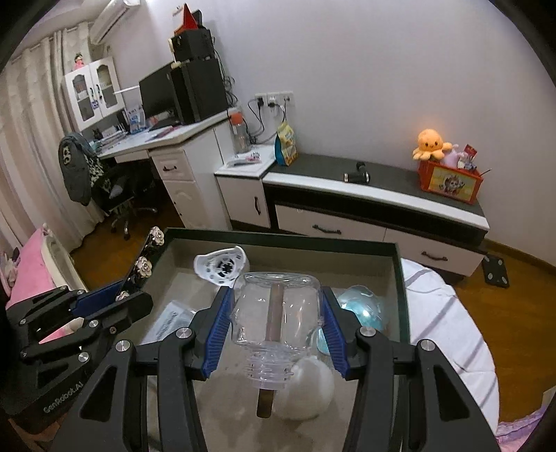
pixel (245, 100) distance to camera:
112.5 cm
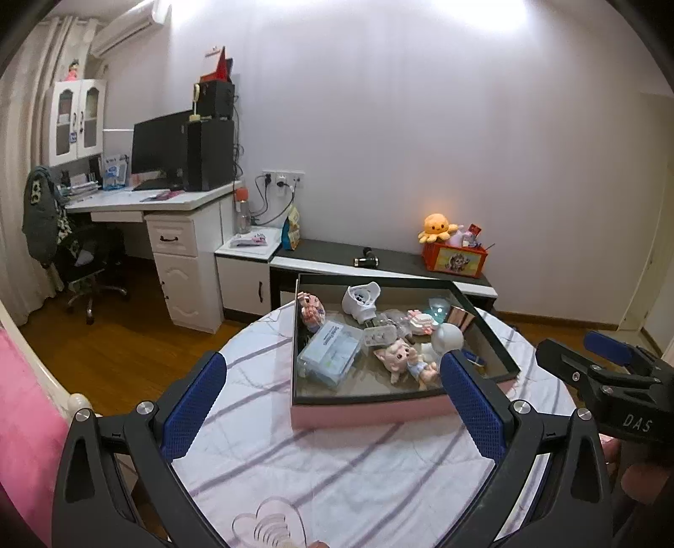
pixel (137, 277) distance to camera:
165.9 cm
